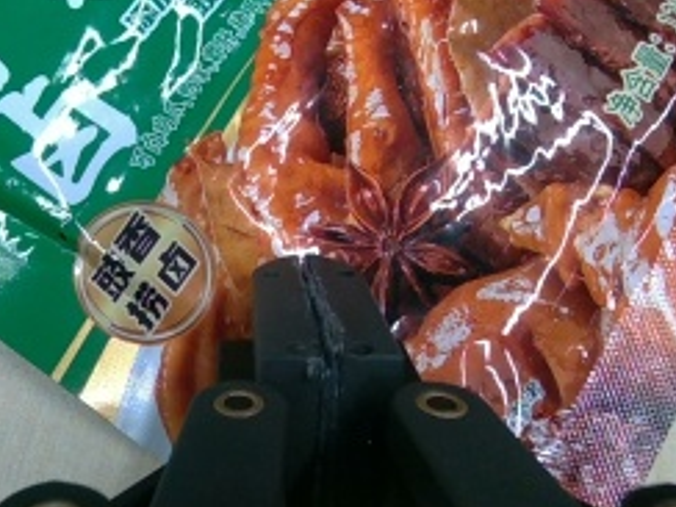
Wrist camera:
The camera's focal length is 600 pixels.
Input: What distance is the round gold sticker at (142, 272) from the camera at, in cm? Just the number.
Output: 10.4
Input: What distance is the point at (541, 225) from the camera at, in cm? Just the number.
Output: 11.7
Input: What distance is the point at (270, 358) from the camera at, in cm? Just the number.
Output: 7.5
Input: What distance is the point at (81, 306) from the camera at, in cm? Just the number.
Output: 10.1
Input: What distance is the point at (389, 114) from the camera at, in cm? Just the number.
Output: 11.7
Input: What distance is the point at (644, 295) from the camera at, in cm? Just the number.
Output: 11.9
